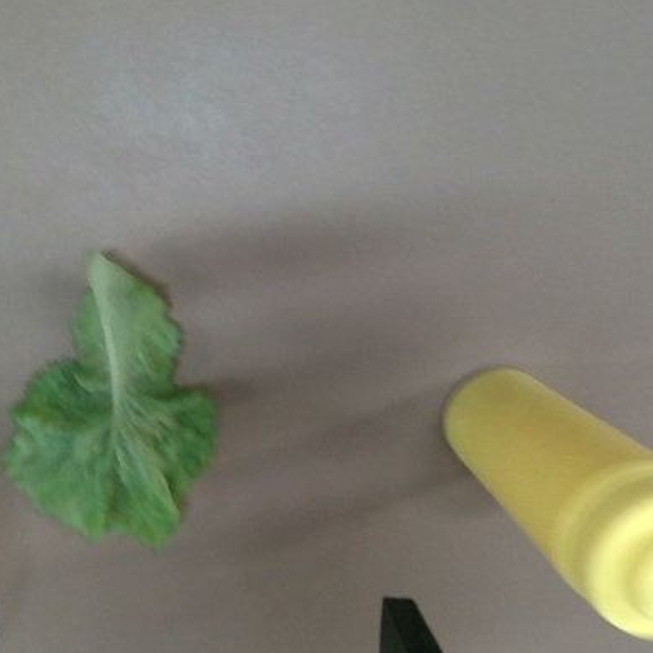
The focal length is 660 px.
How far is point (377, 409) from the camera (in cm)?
39.2
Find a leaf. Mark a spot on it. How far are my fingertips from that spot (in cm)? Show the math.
Where the fingertips would meet: pixel (195, 613), depth ≈ 16.4 cm
Leaf: pixel (108, 447), depth ≈ 37.7 cm
Forward = object depth - fingertip depth = 37.7 - 16.4 = 21.3 cm
Right of the fingertips ≈ -6.4 cm
Down from the fingertips ≈ -1.8 cm
Straight-line distance = sqrt(forward^2 + right^2 + down^2) = sqrt(21.3^2 + (-6.4)^2 + (-1.8)^2) = 22.3 cm
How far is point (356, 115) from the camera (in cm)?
34.4
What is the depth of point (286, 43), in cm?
33.4
